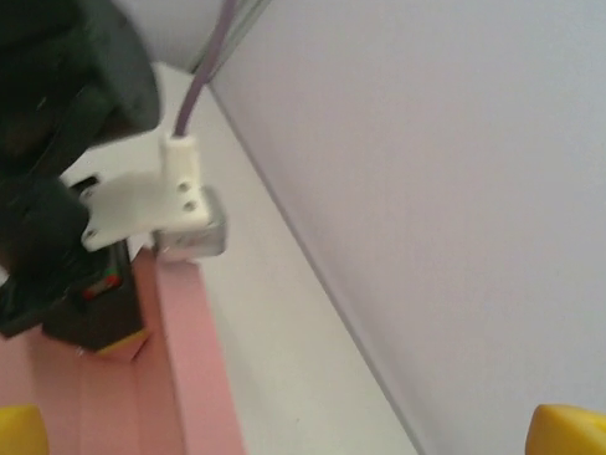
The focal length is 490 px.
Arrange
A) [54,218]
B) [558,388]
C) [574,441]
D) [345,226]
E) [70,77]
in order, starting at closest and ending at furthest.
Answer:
[574,441] < [70,77] < [54,218] < [558,388] < [345,226]

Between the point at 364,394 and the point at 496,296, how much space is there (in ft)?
0.645

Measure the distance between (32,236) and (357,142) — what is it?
53.3 cm

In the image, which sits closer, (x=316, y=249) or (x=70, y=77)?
(x=70, y=77)

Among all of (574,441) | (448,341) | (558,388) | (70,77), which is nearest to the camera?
(574,441)

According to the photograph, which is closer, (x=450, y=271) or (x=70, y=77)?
(x=70, y=77)

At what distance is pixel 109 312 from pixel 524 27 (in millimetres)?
548

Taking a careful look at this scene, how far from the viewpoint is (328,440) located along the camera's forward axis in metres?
0.490

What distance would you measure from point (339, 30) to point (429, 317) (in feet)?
1.456

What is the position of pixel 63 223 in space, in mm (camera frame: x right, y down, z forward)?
(-130, -2, 259)

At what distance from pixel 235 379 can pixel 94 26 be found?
13.87 inches

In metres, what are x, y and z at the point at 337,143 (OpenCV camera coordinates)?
(0.051, -0.126, 0.739)

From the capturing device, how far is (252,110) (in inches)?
33.81

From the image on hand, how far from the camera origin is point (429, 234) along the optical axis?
64.1cm

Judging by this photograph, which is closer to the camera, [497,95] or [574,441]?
[574,441]

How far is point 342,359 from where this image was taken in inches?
23.35

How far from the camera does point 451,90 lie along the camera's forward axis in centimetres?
62.7

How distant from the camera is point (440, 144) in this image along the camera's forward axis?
635mm

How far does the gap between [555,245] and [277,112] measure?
0.476 metres

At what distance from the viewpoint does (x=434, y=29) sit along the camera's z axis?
645 millimetres

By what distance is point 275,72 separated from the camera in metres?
0.827

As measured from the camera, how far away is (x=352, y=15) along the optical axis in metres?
0.730

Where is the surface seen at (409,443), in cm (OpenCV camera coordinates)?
(12.7, 25.9, 57.6)
